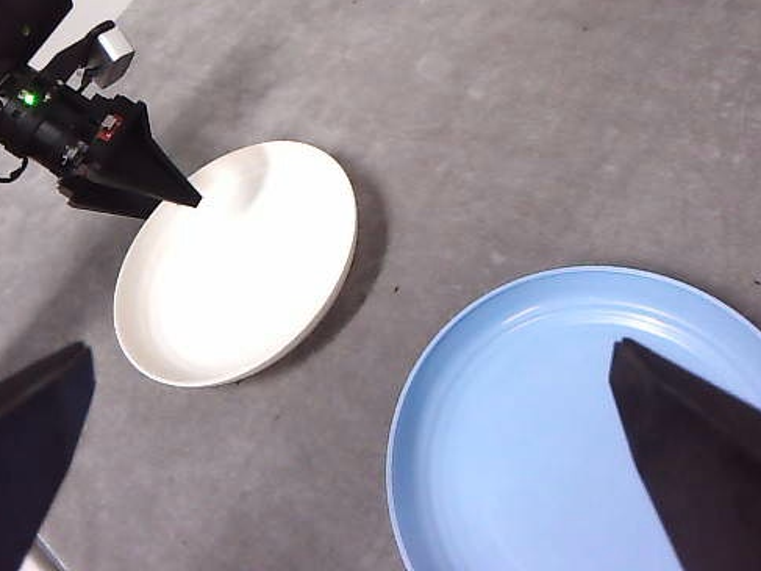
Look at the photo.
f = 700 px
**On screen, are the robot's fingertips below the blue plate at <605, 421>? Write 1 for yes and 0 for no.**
0

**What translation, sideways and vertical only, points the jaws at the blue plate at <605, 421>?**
Right 12.6 centimeters, then down 16.2 centimeters

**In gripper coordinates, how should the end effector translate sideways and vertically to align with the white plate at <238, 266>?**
Left 8.3 centimeters, then down 16.5 centimeters

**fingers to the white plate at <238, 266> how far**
40.2 centimeters

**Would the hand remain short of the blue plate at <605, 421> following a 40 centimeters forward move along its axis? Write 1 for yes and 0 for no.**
0

